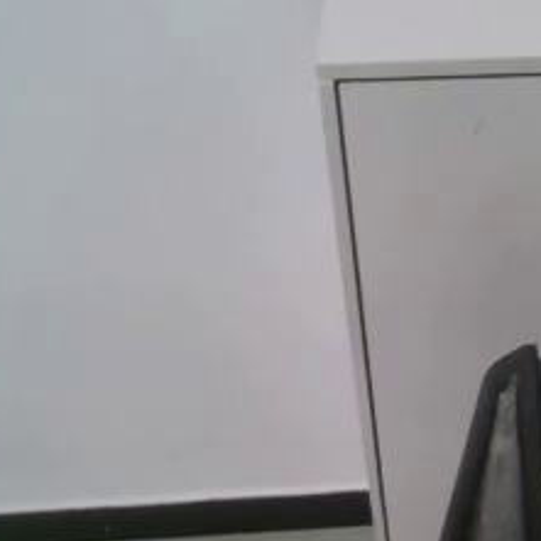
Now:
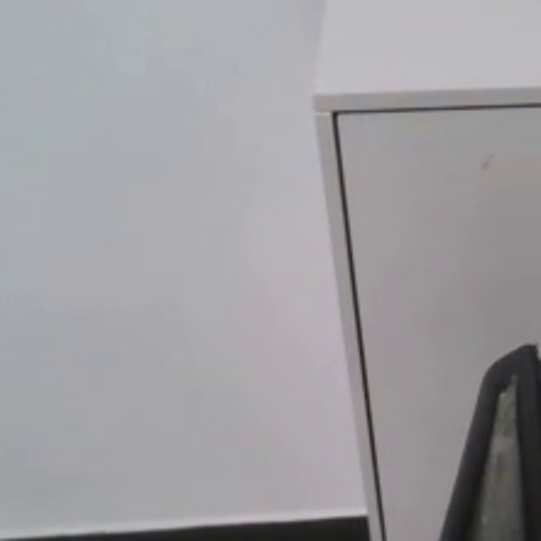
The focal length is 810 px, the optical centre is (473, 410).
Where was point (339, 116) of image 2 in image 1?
[341, 84]
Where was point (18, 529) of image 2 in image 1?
[29, 503]
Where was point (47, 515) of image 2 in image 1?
[57, 489]
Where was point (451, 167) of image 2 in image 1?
[444, 135]
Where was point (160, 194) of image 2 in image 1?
[169, 173]
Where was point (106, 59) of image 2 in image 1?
[119, 43]
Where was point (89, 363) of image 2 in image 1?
[99, 338]
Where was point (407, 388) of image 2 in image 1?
[404, 348]
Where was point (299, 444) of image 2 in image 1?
[301, 419]
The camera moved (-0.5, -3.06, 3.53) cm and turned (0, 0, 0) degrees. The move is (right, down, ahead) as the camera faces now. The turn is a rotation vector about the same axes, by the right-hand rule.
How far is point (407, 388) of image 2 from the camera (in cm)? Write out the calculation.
In image 1: (404, 348)
Lens distortion: small
Without the rotation = (404, 348) rotated by (0, 0, 0) degrees = (404, 348)
Parallax in y = 348 - 388 = -40 px
Pixels from centre = 348 - 410 = -62 px
Depth = (focal length · move down - pixels from centre · move ahead) / parallax = (810 · (-3.06) - (-62) · 3.53) / (-40) = (-2478.6 - (-218.86)) / (-40) = -2259.74 / (-40) = 56.5 cm
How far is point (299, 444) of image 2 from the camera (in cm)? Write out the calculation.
In image 1: (301, 419)
Lens distortion: small
Without the rotation = (301, 419) rotated by (0, 0, 0) degrees = (301, 419)
Parallax in y = 419 - 444 = -25 px
Pixels from centre = 419 - 410 = 9 px
Depth = (focal length · move down - pixels from centre · move ahead) / parallax = (810 · (-3.06) - 9 · 3.53) / (-25) = (-2478.6 - 31.77) / (-25) = -2510.37 / (-25) = 100.4 cm
